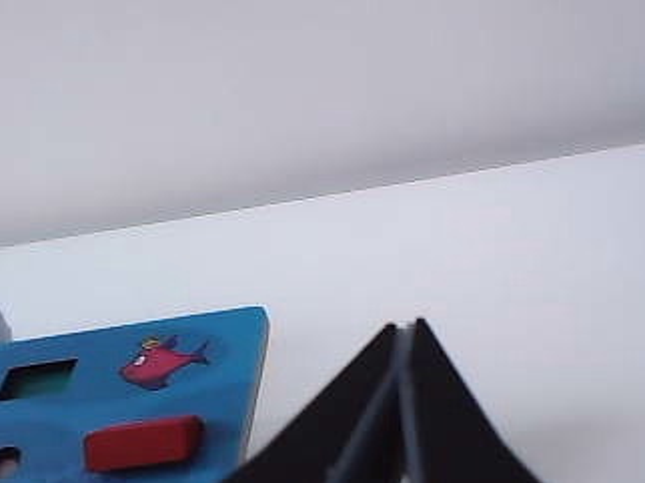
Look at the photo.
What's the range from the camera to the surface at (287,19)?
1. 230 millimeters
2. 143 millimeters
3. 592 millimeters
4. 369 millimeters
3. 592 millimeters
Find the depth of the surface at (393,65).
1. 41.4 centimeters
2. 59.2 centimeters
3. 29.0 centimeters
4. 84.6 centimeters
2. 59.2 centimeters
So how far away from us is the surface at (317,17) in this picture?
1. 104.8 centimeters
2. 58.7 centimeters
2. 58.7 centimeters
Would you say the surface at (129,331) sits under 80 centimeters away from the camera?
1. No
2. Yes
2. Yes
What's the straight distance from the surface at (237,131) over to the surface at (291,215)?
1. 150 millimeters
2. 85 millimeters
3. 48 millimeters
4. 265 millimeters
2. 85 millimeters
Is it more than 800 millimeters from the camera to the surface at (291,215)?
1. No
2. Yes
1. No
